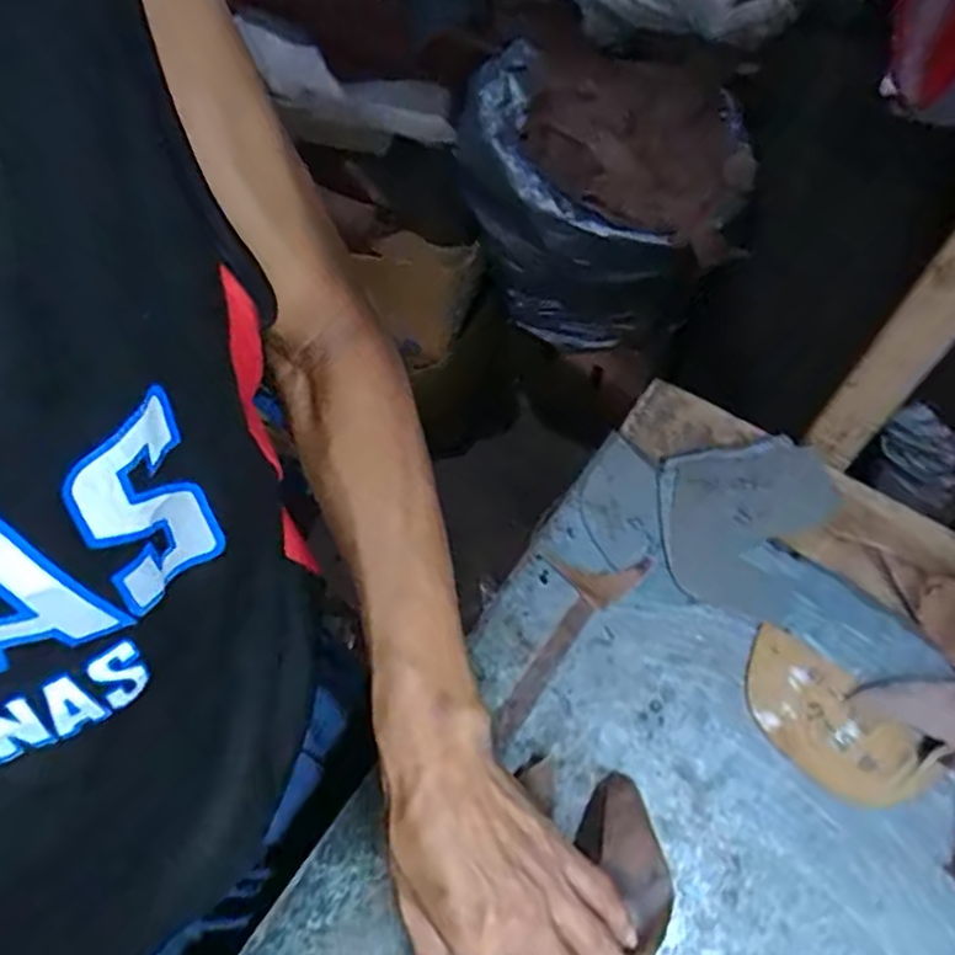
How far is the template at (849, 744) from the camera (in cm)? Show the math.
Edge pixels: (749, 650), (927, 789)
True size: about 14.5 cm
Apparent size = sqrt((927 - 749)^2 + (789 - 650)^2) = 226 px
Focal length: about 740 px
Depth = focal length * true size / apparent size = 740 * 14.5 / 226 = 47.5 cm
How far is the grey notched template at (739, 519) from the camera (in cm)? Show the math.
Edge pixels: (764, 437), (762, 621)
True size: about 13.4 cm
Apparent size = sqrt((764 - 762)^2 + (621 - 437)^2) = 184 px
Depth = focal length * true size / apparent size = 740 * 13.4 / 184 = 53.9 cm
